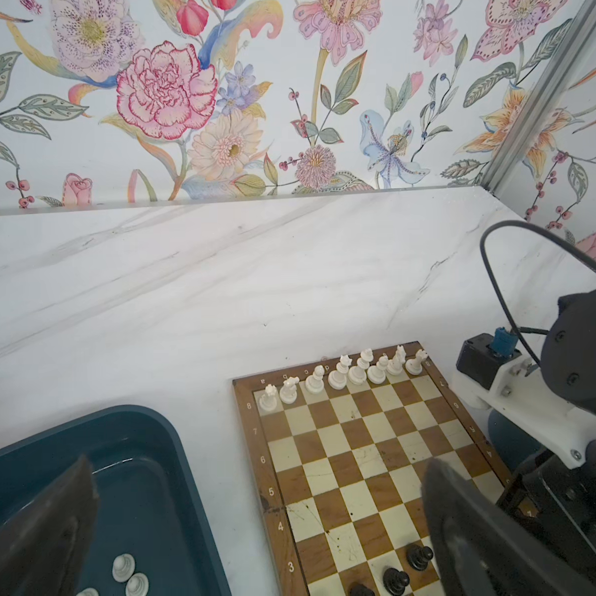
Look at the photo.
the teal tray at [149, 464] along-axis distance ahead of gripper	14.4 centimetres
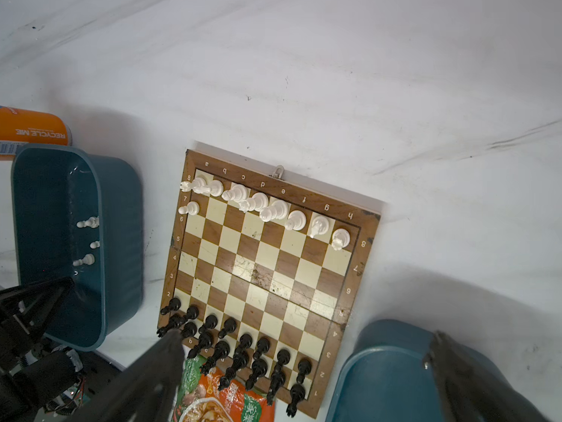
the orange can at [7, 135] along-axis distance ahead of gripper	25.6 centimetres
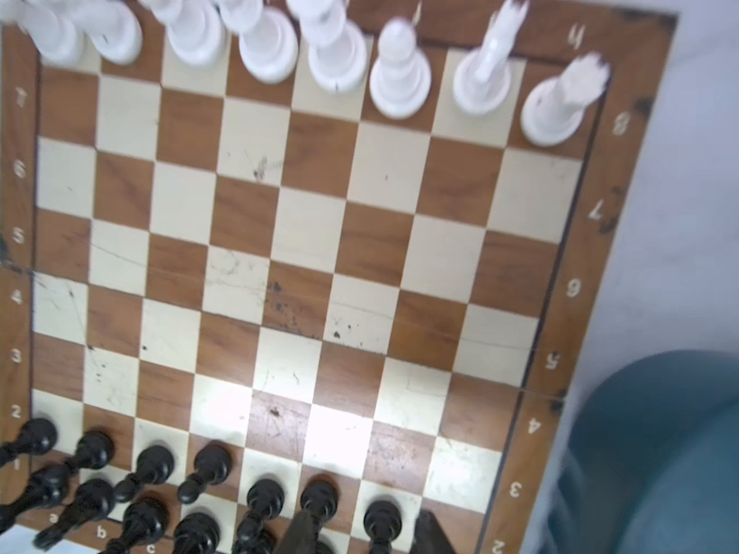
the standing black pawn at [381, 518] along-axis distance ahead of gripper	3.9 centimetres
